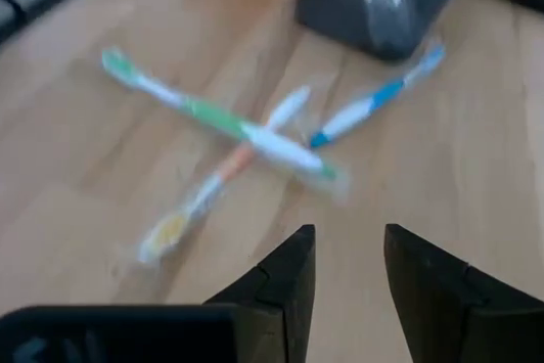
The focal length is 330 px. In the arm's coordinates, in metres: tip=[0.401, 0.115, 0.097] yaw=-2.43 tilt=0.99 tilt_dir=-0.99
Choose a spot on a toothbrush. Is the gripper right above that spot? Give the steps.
Toothbrush: at (359, 110)
Spot straight below the gripper: (303, 310)
Error right in the image ≈ 0.038 m
Error up in the image ≈ 0.152 m
Image right, in the arm's axes = (cos(yaw), sin(yaw)) = (cos(-2.43), sin(-2.43)) = (-0.757, -0.653)
Image up, in the arm's axes = (-sin(yaw), cos(yaw)) = (0.653, -0.757)
Move = error right × image right + error up × image up = 0.038 × (-0.757, -0.653) + 0.152 × (0.653, -0.757) = (0.070, -0.140) m
Goal = tip + move = (0.401, 0.115) + (0.070, -0.140) = (0.471, -0.025) m
Length of the move = √(0.070² + (-0.140)²) = 0.157 m
Lined up (within 0.02 m)? 0.157 ≥ 0.02, so no
